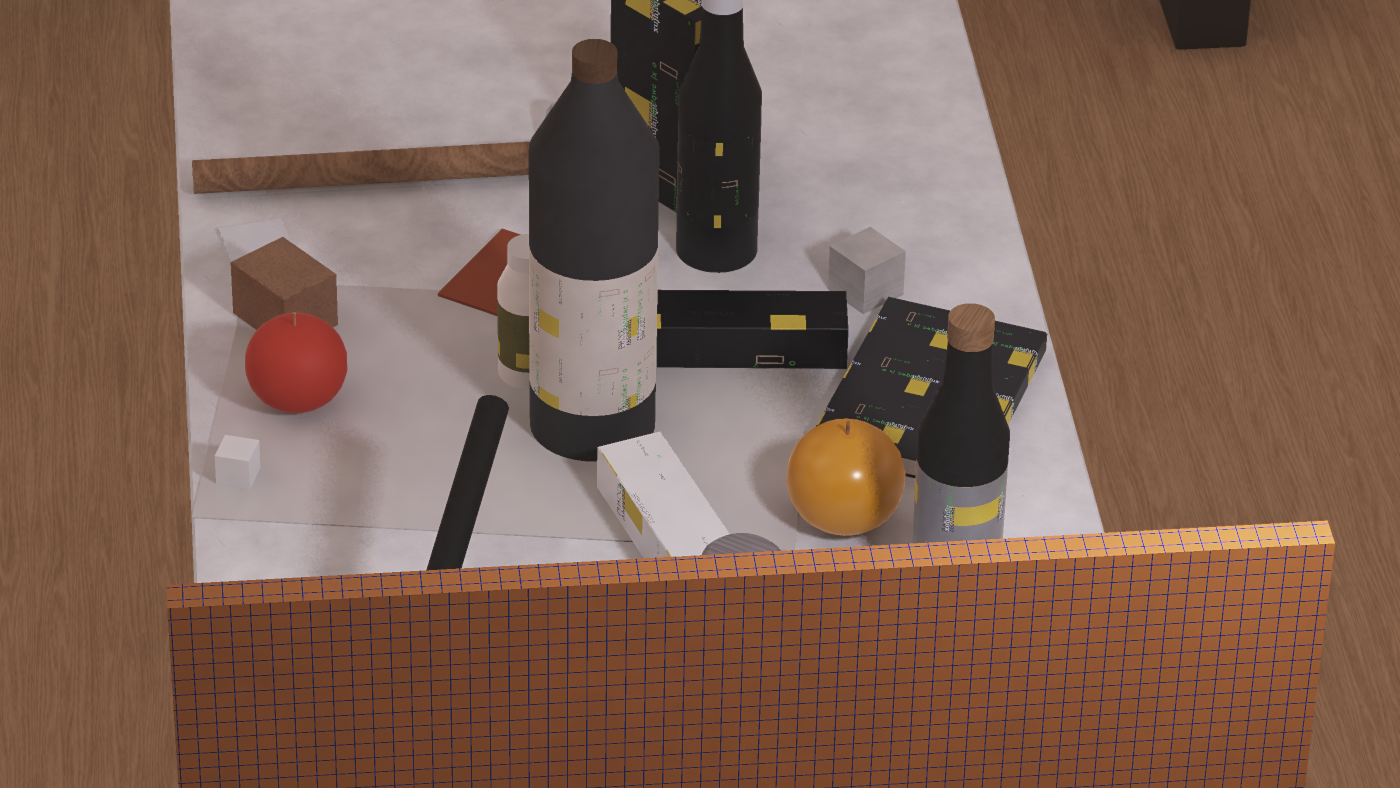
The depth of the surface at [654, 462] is 3.34 m.
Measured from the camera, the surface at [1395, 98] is 5.09 m away.
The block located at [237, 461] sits 3.35 m from the camera.
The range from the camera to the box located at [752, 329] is 3.46 m.
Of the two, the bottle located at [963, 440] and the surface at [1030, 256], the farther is the surface at [1030, 256].
